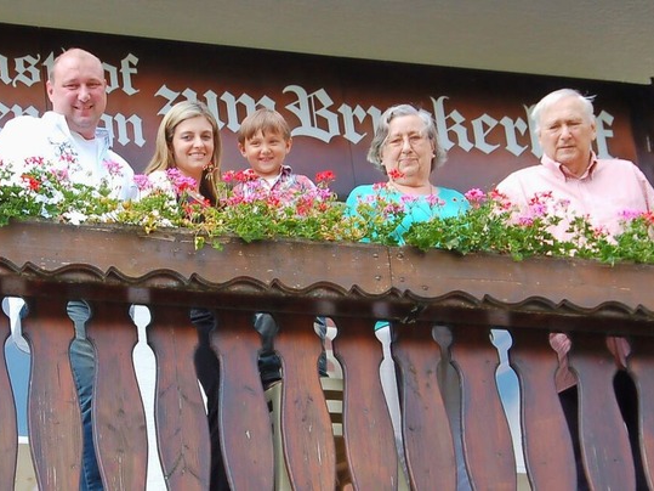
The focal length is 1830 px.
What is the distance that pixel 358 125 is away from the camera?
8025mm

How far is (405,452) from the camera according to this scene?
527 cm

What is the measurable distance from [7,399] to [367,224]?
47.1 inches

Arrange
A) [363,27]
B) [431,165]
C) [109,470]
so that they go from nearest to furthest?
[109,470] < [431,165] < [363,27]

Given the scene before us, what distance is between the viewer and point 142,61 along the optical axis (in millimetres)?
7807

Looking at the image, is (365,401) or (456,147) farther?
(456,147)

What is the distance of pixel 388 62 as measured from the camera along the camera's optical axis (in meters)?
8.16

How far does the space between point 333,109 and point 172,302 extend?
9.65 feet

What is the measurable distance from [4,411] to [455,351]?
1.35 metres

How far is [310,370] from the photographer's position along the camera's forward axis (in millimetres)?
5301

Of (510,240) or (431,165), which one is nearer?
(510,240)

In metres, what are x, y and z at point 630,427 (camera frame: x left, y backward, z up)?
(-0.96, -5.80, -0.57)

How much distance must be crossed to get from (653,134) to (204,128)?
2.84 m

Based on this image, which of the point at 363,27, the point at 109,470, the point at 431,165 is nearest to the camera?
the point at 109,470

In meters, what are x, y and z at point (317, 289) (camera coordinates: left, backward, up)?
(0.03, -5.26, -0.13)

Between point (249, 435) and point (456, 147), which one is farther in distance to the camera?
point (456, 147)

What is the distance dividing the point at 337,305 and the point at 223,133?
8.51 feet

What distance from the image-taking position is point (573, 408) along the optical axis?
5842 millimetres

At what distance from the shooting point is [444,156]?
21.9ft

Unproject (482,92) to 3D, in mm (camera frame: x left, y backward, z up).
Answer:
(-700, -8256, 686)

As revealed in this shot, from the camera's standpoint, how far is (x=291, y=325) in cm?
534

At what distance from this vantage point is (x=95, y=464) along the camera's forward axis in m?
5.32

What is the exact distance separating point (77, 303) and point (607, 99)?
3.66 metres
